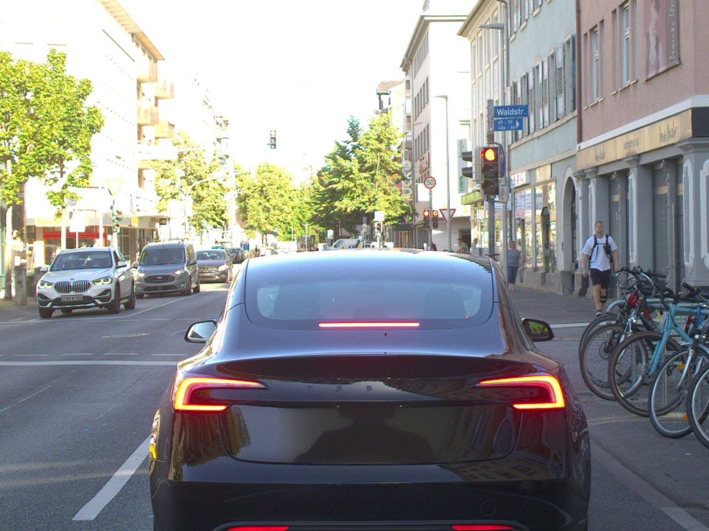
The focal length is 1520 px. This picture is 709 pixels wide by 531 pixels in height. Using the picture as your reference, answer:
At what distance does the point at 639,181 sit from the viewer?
35015mm

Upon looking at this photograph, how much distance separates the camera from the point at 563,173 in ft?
147

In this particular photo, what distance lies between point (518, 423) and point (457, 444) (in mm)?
321

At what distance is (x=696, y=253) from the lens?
29978 millimetres

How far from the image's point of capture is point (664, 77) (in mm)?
30722

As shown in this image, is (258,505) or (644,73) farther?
(644,73)

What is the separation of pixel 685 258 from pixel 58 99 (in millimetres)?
21562

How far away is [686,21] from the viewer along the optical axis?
2872cm

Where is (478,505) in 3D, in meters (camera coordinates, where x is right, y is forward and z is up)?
(0.46, 5.66, -0.89)

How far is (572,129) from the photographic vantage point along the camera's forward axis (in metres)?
43.3

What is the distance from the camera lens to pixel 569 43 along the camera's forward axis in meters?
43.8

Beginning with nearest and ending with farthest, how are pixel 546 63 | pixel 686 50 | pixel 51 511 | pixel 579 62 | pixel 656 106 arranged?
1. pixel 51 511
2. pixel 686 50
3. pixel 656 106
4. pixel 579 62
5. pixel 546 63

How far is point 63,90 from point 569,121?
1485 centimetres

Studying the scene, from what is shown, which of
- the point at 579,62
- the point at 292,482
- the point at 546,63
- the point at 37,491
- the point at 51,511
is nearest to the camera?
the point at 292,482

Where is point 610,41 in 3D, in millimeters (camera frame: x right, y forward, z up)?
(6407, 37879, 5577)

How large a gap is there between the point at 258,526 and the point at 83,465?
4803 millimetres

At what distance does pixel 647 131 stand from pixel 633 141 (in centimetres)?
155

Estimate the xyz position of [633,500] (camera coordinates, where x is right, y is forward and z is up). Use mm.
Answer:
(1620, 8805, -1358)

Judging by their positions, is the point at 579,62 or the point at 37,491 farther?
the point at 579,62

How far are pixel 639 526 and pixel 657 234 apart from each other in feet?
81.5

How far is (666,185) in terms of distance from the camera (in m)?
32.2

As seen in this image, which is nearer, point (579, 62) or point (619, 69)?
point (619, 69)

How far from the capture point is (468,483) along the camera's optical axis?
5.70m
